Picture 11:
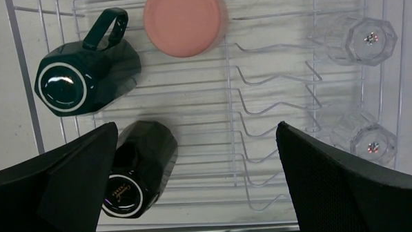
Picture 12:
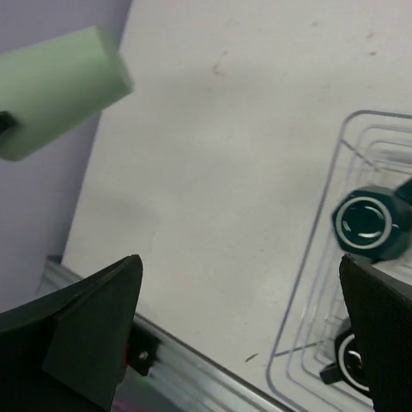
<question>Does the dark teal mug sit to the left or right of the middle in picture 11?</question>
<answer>Left.</answer>
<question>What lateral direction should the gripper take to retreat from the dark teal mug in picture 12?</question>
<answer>Left.</answer>
